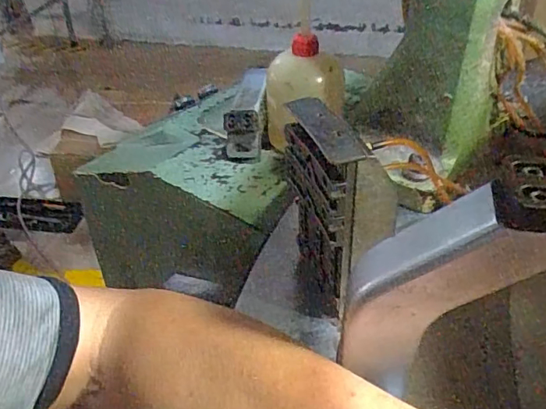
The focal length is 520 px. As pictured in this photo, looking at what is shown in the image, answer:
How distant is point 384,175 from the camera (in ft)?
0.95

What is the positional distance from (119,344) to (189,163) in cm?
31.5

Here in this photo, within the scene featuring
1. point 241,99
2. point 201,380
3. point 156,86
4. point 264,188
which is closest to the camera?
point 201,380

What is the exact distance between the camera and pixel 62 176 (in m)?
2.53

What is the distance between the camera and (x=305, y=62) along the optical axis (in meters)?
0.52

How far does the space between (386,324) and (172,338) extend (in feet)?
0.36

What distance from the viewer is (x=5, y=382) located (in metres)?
0.26

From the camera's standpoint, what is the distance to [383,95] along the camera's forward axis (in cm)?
50.3

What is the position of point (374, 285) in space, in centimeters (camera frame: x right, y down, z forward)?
(4.6, 3.7, 23.7)

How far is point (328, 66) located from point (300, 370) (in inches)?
13.05

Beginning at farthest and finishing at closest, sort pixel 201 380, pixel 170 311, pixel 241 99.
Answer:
pixel 241 99 > pixel 170 311 > pixel 201 380

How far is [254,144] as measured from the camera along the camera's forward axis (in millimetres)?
560

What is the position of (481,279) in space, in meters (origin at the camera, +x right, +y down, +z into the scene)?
(0.086, 0.031, 0.215)

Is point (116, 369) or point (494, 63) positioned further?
point (494, 63)

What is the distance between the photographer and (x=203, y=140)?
1.977ft

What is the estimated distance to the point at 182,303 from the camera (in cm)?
29.6

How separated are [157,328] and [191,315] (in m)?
0.02

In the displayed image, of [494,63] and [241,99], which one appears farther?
[241,99]

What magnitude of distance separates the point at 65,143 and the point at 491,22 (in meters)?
2.44

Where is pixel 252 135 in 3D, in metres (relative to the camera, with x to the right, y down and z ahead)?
(-0.022, -0.073, 0.555)

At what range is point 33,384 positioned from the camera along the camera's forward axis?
0.867ft

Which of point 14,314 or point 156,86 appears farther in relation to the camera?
point 156,86

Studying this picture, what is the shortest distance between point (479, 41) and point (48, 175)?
2561 millimetres
